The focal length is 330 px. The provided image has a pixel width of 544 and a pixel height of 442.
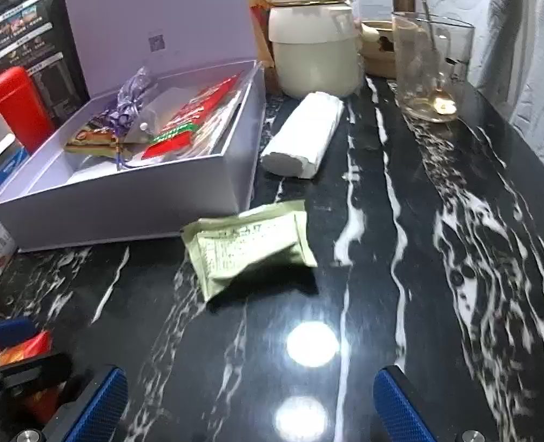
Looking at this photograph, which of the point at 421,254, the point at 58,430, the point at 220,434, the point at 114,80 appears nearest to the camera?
the point at 58,430

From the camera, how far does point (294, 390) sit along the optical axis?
13.6cm

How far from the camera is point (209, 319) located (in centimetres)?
17.1

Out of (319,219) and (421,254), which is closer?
(421,254)

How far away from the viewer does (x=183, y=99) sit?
0.347 m

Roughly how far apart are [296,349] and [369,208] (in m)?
0.113

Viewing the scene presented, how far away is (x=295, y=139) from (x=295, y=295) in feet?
0.446

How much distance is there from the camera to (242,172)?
0.737 ft

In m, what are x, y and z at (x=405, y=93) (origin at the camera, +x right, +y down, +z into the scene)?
(0.141, -0.138, 0.315)

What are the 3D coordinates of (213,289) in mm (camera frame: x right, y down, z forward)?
(-31, 36, 173)

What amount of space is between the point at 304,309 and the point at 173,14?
343 millimetres

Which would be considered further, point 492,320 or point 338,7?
point 338,7

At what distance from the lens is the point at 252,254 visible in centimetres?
17.8

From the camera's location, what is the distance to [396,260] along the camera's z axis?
0.185 meters

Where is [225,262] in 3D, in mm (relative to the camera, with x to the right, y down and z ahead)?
(-26, 22, 180)

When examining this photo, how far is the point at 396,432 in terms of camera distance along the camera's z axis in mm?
86

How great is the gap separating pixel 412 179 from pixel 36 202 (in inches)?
11.29

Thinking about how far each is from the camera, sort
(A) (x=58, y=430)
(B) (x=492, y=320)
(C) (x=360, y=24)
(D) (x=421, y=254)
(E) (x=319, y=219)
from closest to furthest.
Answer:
(A) (x=58, y=430), (B) (x=492, y=320), (D) (x=421, y=254), (E) (x=319, y=219), (C) (x=360, y=24)

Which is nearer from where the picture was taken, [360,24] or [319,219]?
[319,219]

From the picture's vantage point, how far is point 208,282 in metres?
0.176

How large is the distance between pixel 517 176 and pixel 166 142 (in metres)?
0.307

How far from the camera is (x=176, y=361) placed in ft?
0.503

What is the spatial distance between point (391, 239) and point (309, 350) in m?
0.090
